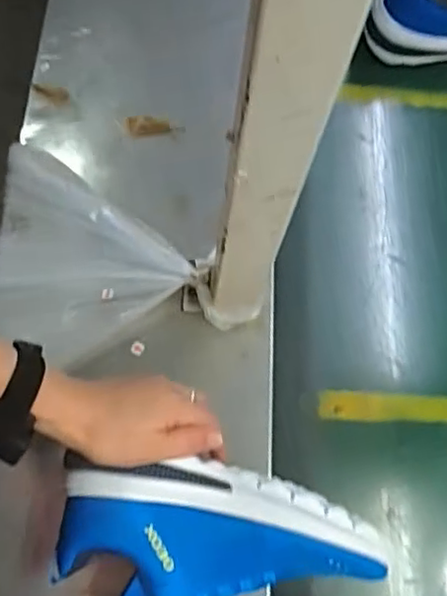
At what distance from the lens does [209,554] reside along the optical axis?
0.458 metres

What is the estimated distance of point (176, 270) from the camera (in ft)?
1.877

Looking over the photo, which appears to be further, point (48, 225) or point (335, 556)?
point (48, 225)

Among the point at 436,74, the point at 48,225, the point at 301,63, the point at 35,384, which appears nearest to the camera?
the point at 301,63

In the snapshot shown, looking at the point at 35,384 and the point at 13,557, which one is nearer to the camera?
the point at 35,384

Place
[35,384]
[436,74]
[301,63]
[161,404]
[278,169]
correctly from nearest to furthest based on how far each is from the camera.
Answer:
[301,63]
[278,169]
[35,384]
[161,404]
[436,74]

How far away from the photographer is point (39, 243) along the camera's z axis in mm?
584

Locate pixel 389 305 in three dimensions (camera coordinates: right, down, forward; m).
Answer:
(0.164, 0.006, 0.636)

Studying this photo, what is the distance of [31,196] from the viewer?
0.605 metres

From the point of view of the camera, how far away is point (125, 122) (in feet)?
2.116

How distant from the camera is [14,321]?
0.548m

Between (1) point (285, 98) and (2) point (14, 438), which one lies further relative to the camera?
(2) point (14, 438)

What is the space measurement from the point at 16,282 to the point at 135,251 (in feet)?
0.365

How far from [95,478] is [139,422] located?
57mm

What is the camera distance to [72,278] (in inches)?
22.27

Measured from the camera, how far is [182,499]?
0.459 metres

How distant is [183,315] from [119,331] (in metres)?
0.060

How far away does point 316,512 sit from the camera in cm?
45.0

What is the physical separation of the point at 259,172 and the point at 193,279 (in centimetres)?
24.7

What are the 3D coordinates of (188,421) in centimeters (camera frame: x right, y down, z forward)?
(-2.6, 9.0, 47.2)

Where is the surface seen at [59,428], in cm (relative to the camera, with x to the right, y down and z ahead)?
(-11.1, 8.7, 42.7)

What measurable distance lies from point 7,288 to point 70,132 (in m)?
0.188

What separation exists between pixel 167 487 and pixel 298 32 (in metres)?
0.335
